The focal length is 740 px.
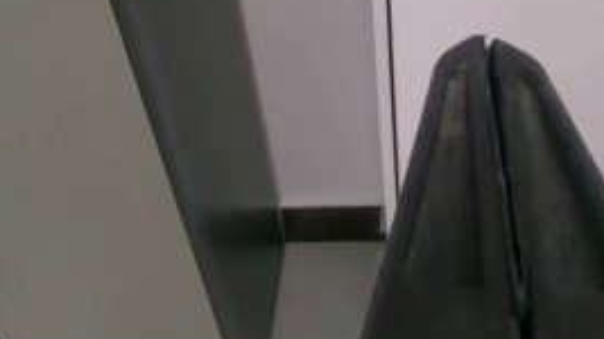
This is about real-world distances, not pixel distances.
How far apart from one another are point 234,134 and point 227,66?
7.1 centimetres

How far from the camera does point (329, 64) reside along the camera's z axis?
0.86m

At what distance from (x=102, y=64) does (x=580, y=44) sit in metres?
0.33

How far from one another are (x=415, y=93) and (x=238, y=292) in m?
0.37

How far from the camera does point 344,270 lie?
1023mm

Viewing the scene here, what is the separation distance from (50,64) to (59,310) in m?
0.32

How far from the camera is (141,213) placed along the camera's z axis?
660 mm

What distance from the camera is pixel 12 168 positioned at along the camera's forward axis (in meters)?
0.64

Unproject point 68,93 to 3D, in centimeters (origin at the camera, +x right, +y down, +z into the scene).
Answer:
(-16.4, -5.6, 56.7)

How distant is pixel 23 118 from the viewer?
1.944ft

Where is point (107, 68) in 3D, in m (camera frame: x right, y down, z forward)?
(-0.133, -0.071, 0.546)

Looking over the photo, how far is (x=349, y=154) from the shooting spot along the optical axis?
38.01 inches

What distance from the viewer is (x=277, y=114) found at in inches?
36.53

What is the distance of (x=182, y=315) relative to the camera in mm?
767

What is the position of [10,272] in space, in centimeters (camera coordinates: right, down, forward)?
(-25.9, 9.0, 74.1)

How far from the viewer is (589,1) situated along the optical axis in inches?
18.13
